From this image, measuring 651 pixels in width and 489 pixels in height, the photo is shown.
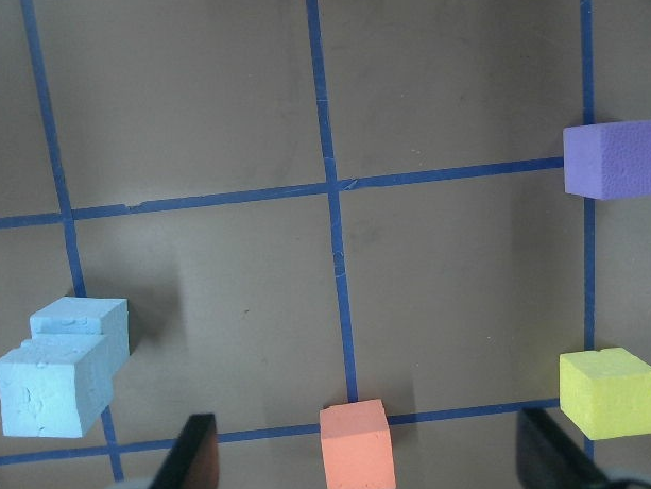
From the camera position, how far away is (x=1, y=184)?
1.467ft

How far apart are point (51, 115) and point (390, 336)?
369mm

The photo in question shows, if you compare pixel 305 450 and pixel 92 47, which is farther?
pixel 305 450

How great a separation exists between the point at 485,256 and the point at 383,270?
3.81 inches

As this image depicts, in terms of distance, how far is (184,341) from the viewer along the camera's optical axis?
477mm

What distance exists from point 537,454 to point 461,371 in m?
0.371

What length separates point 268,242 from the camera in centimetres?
46.0

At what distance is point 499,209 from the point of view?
457 millimetres

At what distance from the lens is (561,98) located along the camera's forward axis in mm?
439

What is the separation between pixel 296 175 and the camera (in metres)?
0.449

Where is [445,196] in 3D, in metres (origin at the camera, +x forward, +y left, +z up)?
(0.454, -0.110, 0.044)

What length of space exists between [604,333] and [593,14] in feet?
0.967

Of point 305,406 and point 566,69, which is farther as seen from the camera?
point 305,406

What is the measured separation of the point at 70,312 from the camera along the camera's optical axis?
1.392ft

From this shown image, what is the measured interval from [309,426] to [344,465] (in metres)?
0.070

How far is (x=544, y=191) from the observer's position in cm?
45.4

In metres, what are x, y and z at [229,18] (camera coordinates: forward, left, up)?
(0.423, 0.082, 0.194)

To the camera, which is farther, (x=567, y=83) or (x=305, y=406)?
(x=305, y=406)

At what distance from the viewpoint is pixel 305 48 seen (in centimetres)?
42.9

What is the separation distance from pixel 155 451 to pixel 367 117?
15.26 inches

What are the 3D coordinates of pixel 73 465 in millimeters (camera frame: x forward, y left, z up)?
(500, 255, -224)
